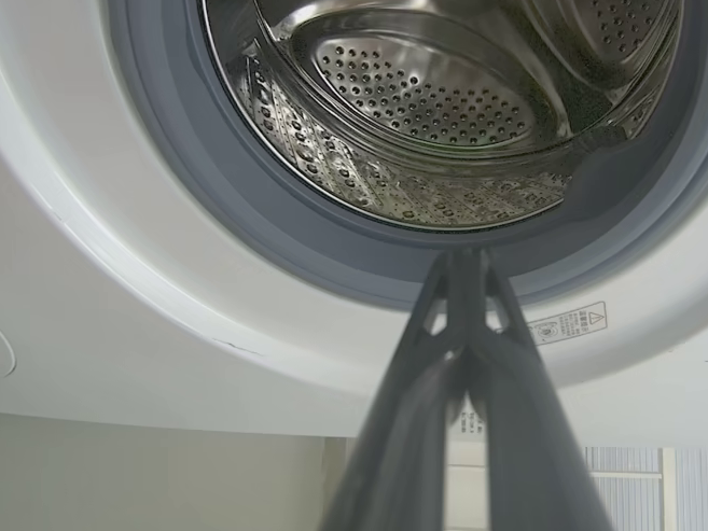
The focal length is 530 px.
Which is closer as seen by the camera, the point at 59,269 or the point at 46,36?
the point at 46,36

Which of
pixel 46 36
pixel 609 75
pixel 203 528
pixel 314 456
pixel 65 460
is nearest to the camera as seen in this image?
pixel 46 36

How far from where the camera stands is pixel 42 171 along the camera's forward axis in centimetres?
35.9

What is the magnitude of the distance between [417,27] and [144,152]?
0.403 m

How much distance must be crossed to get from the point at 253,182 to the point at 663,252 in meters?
0.273

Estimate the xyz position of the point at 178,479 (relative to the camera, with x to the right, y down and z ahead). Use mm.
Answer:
(-278, 349, 965)

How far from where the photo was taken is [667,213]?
28.6cm

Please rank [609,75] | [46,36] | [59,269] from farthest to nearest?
[609,75] > [59,269] > [46,36]

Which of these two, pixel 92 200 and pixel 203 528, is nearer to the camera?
pixel 92 200

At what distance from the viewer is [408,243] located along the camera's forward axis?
39.9 cm

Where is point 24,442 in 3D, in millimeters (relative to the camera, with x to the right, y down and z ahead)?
(-355, 193, 675)

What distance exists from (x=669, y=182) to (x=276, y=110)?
18.58 inches

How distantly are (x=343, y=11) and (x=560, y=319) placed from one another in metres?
0.469

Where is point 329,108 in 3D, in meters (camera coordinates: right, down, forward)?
(-0.032, -0.206, 0.708)

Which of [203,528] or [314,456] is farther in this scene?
[314,456]

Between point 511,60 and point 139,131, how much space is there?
0.456 metres

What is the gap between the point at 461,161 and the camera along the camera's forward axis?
2.395 feet

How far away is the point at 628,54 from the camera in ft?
1.851

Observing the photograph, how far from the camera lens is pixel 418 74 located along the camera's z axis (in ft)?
2.189

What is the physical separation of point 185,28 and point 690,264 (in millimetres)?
349

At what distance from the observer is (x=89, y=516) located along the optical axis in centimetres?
77.7

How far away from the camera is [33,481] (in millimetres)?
689

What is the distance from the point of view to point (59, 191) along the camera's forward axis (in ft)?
1.207
